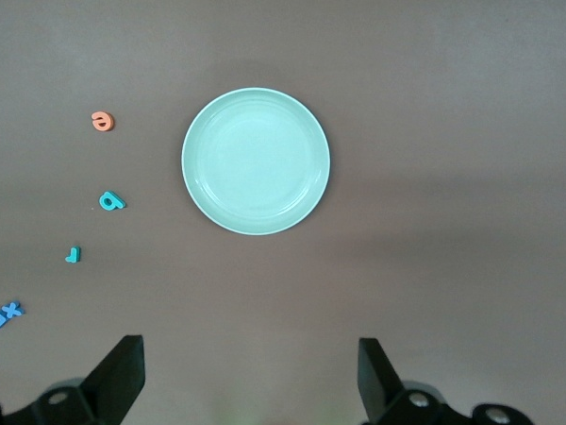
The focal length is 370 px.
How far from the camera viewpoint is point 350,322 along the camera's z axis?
1.925 ft

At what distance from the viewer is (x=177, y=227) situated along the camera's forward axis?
537 mm

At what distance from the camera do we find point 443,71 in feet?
1.572

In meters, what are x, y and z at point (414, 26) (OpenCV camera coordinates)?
(0.168, -0.236, 0.464)

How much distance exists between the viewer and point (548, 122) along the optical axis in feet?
1.637

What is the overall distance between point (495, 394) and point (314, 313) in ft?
1.175

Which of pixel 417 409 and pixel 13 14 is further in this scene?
pixel 13 14

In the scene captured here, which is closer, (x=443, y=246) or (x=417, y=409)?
(x=417, y=409)

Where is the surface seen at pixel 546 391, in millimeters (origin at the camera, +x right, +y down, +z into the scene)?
(455, 309, 630)

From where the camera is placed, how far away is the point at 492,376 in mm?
619

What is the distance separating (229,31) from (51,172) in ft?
1.042

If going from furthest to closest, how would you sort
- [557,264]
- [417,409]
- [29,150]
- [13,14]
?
[557,264] > [29,150] > [13,14] > [417,409]

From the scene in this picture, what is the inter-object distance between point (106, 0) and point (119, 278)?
384mm

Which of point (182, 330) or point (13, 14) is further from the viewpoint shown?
point (182, 330)

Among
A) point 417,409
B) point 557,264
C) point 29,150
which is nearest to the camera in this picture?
point 417,409

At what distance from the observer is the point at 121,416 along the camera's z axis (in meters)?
0.125

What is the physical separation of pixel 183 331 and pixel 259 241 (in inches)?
7.97

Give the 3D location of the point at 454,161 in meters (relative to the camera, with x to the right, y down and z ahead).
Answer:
(0.240, -0.071, 0.513)

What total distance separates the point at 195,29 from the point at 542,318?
678 mm

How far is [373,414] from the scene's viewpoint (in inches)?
4.96

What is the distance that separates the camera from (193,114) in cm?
49.2

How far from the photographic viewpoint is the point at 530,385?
0.626 metres

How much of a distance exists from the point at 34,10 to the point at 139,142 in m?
0.200
